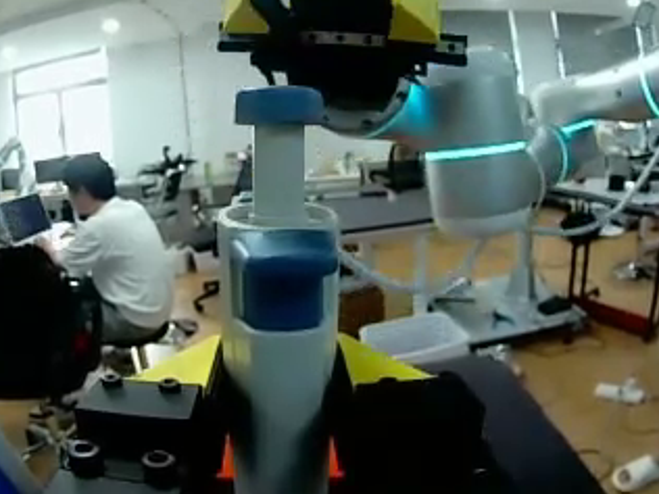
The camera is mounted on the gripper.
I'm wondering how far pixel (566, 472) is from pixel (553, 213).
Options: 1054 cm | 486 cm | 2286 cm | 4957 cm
486 cm
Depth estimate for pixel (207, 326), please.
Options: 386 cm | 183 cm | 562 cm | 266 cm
266 cm
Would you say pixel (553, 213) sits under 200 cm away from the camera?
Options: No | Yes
No
